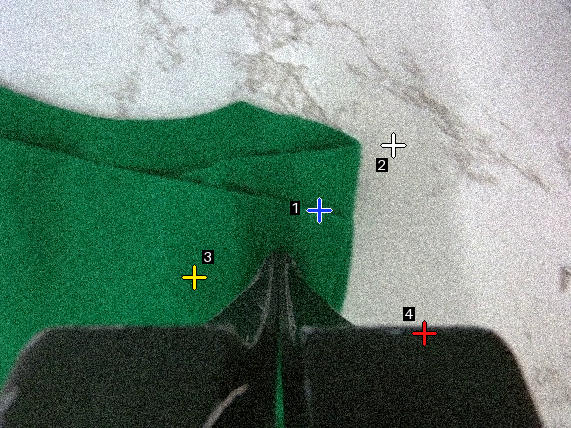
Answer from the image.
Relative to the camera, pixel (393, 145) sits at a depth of 0.169 m.
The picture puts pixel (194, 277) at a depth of 0.154 m.
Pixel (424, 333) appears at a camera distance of 0.034 m.
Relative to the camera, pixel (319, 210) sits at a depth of 0.158 m.
